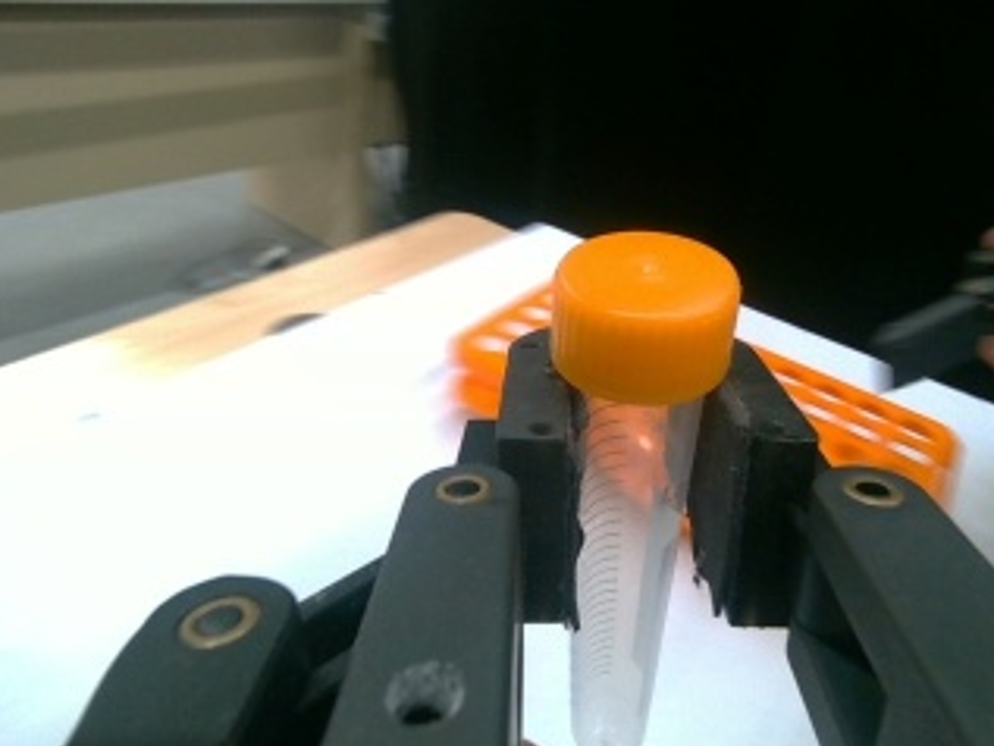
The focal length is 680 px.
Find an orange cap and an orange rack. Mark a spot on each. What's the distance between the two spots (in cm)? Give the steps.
Orange cap: at (644, 305), depth ≈ 8.2 cm
Orange rack: at (879, 434), depth ≈ 34.0 cm
Offset in the image plane ≈ 15.7 cm
Depth offset = 34.0 - 8.2 = 25.8 cm
Straight-line distance = √(offset in the image plane² + depth offset²) = √(15.7² + 25.8²) = 30.2 cm
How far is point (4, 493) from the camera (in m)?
0.300
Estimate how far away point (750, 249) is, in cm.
114.3
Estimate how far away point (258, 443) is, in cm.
34.6
